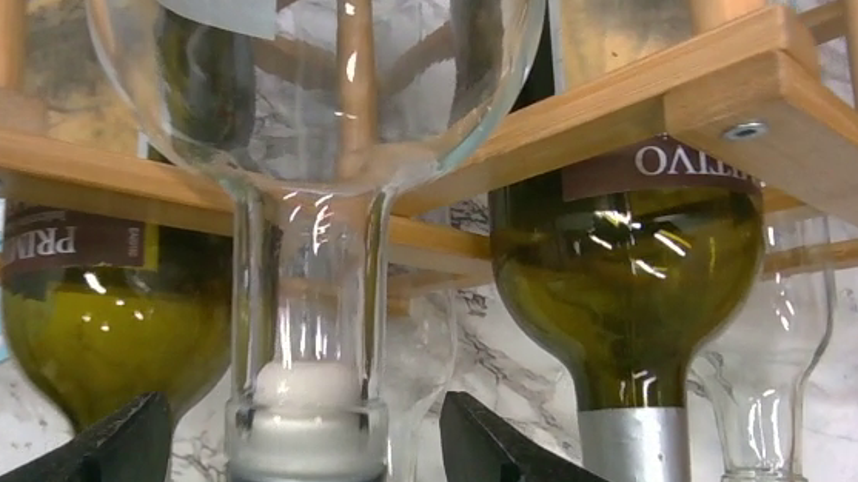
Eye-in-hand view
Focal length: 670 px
### Which direction, right or left, gets the wine rack at (729, 93) over to the brown label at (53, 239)?
Left

### To reach the wine rack at (729, 93) in this image, which way should the brown label go vertically?
Up

### Tell me whether the wine rack at (729, 93) has to head closer to the camera or farther from the camera to reach the brown label.
Farther

